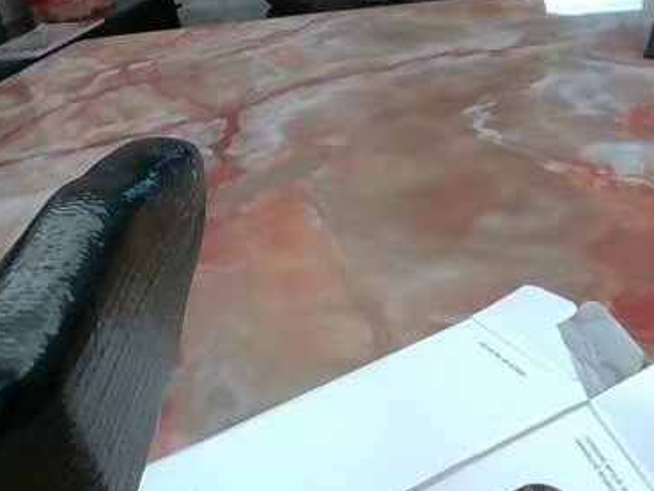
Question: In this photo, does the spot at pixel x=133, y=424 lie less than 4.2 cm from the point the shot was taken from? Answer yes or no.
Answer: no

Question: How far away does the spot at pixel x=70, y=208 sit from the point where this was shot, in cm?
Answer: That's 7.2 cm.

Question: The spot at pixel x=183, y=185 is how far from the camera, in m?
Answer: Estimated at 0.092 m.

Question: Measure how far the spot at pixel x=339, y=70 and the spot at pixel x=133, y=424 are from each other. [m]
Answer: Estimated: 0.558 m.

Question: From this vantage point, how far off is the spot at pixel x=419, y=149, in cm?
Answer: About 44.2 cm from the camera.

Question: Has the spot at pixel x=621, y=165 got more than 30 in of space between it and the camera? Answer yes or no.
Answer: no

